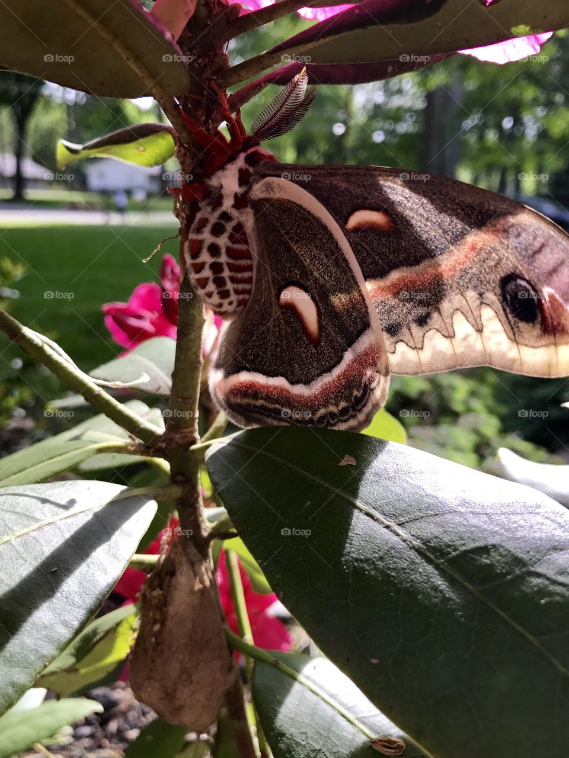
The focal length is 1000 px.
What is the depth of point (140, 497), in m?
0.257
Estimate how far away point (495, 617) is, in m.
0.207
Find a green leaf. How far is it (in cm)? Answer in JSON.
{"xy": [124, 146], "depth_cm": 29.5}
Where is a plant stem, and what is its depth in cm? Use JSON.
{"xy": [186, 416], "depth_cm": 26.4}
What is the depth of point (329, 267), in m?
0.270
